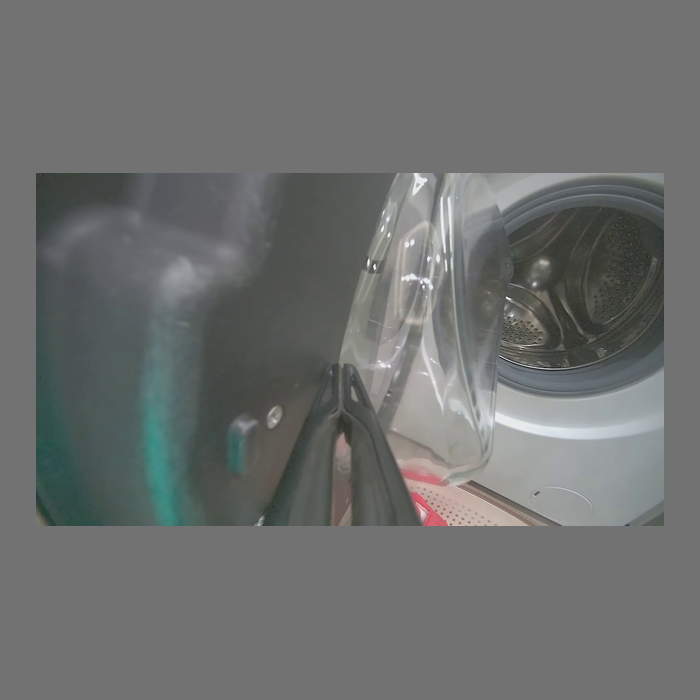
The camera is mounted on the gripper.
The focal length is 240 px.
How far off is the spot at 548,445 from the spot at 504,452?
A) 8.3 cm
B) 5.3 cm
A
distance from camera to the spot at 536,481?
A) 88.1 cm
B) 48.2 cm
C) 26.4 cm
B
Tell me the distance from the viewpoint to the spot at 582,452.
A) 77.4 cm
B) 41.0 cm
B
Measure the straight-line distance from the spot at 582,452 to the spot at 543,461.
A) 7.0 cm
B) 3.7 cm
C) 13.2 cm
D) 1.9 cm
A
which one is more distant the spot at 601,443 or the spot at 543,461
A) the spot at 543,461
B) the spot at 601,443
A
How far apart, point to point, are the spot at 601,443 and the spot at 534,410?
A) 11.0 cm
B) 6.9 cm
A
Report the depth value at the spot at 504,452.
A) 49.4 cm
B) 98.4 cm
A
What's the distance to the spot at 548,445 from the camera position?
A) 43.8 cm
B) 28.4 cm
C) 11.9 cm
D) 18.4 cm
A
